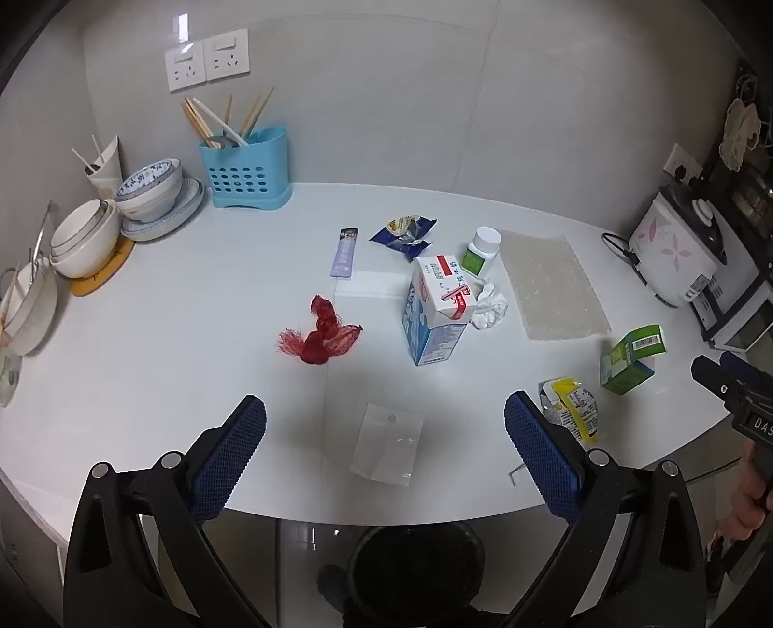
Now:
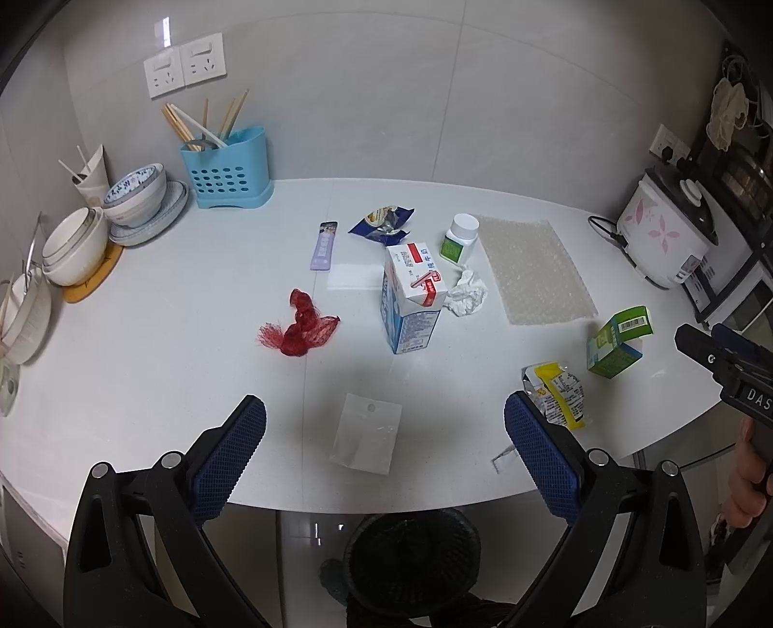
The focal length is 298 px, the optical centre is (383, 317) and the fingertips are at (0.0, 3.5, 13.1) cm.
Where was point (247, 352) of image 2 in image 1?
[265, 358]
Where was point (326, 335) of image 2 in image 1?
[348, 344]
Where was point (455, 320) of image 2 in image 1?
[476, 332]
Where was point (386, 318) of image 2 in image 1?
[409, 328]
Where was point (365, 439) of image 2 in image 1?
[386, 450]
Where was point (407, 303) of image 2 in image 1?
[437, 316]
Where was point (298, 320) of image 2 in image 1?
[320, 327]
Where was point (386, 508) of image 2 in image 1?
[404, 520]
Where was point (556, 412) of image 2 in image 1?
[571, 427]
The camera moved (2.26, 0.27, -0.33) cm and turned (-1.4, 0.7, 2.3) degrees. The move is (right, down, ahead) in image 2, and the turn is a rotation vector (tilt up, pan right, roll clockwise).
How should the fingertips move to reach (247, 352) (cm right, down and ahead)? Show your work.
Same point in image 1: (265, 358)
Lens distortion: too large to triangulate
Estimated depth ≈ 32.5 cm
Right of the camera ≈ -16.2 cm
Down from the camera ≈ 4.2 cm
Offset = (right, down, depth) - fingertips = (-16.2, 4.2, 32.5) - (0.0, 3.5, 13.1) = (-16.2, 0.7, 19.4) cm
Between the fingers? no
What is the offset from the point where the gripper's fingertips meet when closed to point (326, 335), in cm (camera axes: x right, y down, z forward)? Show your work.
Same point in image 1: (348, 344)
Lens distortion: small
With the camera's turn undone = (348, 344) rotated by (1.4, -0.7, -2.3) degrees = (345, 338)
Parallax in x = 345 - 326 = 19 px
Pixels from centre = 345 - 383 = -38 px
Depth = (focal length * move right - pixels from centre * move ahead) / parallax = (298 * 2.26 - (-38) * (-0.33)) / 19 = (673.48 - 12.54) / 19 = 660.94 / 19 = 34.8 cm
Right of the camera = (x - centre x) * depth / focal length = (326 - 383) * 34.8 / 298 = -6.7 cm
Down from the camera = (y - centre y) * depth / focal length = (335 - 317) * 34.8 / 298 = 2.1 cm
Offset = (right, down, depth) - fingertips = (-6.7, 2.1, 34.8) - (0.0, 3.5, 13.1) = (-6.7, -1.4, 21.7) cm
Between the fingers? no
